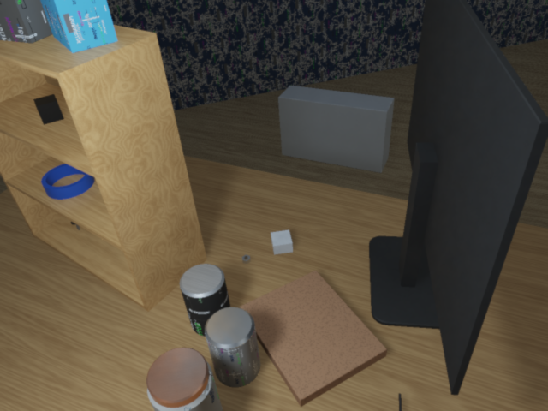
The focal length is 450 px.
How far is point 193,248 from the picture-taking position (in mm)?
884

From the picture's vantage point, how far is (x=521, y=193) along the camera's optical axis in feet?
1.182

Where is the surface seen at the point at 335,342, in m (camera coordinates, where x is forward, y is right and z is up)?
(0.734, 0.099, -0.222)

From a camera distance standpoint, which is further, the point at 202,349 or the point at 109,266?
the point at 109,266

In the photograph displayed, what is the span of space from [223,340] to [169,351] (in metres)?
0.084

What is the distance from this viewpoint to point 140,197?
0.729 metres

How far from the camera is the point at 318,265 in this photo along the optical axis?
0.898 m

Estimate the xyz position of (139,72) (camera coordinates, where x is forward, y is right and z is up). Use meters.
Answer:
(0.650, -0.192, 0.190)

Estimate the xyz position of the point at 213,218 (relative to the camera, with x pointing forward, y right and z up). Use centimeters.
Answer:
(103.5, -13.8, -3.0)

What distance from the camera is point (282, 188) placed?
1107 mm

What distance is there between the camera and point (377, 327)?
2.545 ft

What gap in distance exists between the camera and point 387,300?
2.644 feet

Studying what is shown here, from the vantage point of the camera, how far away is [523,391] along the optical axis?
67.0cm

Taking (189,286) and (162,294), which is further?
(162,294)

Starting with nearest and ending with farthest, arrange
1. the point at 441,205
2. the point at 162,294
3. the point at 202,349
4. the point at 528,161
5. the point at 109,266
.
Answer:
the point at 528,161 → the point at 441,205 → the point at 202,349 → the point at 162,294 → the point at 109,266

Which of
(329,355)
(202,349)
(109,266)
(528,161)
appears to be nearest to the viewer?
(528,161)

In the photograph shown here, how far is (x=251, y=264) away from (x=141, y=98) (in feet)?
1.306

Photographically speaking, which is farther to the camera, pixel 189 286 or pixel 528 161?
pixel 189 286

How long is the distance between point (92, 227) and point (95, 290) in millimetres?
164

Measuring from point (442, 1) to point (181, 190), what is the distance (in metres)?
0.513

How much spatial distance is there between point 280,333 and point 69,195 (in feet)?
1.549

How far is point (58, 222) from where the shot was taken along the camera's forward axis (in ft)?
3.447

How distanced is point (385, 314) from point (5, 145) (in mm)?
799
